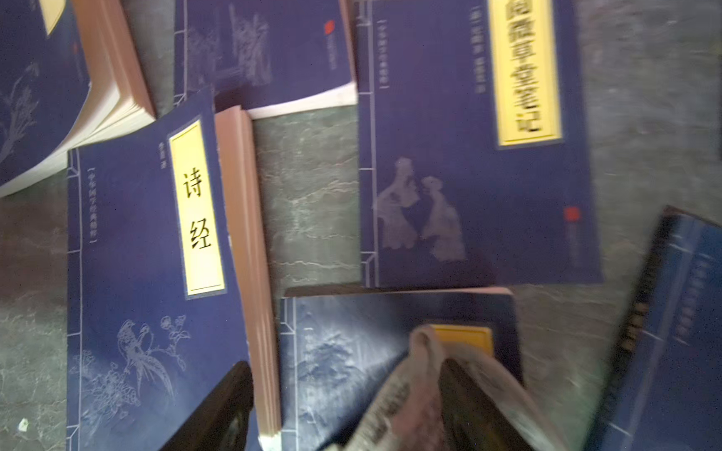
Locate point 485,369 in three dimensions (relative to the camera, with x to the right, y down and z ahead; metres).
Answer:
(0.056, 0.061, 0.132)

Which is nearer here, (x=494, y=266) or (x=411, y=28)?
(x=494, y=266)

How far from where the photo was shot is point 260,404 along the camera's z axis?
0.156m

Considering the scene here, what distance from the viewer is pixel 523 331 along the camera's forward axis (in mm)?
175

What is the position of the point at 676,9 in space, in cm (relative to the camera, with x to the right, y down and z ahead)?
(21.1, -13.6, 19.9)

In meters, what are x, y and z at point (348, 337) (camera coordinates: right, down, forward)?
(-0.008, 0.060, 0.161)

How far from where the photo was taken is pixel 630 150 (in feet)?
0.614

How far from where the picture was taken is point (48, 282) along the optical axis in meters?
0.187

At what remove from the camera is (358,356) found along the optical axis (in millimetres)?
159

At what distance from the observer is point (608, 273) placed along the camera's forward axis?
0.584 feet

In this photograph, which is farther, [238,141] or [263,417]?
[238,141]

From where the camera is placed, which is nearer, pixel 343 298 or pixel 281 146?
pixel 343 298

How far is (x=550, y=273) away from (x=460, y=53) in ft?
0.451

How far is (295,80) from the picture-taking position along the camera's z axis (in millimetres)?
184

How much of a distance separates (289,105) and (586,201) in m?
0.187

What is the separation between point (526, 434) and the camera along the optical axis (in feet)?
0.399

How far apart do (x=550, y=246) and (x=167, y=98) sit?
0.276m

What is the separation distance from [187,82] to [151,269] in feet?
0.413

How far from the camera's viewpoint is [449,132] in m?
0.181

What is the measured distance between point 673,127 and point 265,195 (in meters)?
0.267

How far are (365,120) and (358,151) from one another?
2.0 cm
